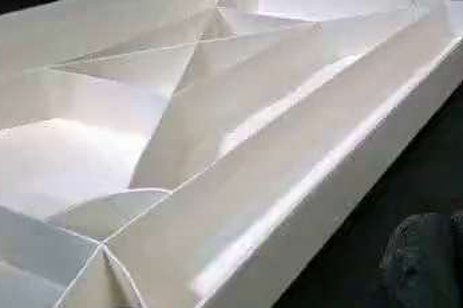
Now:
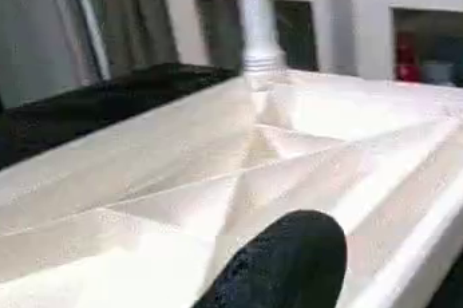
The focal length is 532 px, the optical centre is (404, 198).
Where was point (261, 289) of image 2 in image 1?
on the gripper
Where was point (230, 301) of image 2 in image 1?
on the gripper
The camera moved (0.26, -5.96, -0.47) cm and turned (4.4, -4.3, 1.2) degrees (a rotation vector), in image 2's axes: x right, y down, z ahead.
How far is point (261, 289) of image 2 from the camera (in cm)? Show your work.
In image 1: it moves with the camera, so can't triangulate
Depth ≈ 7.7 cm
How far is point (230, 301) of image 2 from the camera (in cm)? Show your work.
In image 1: it moves with the camera, so can't triangulate
Depth ≈ 7.5 cm
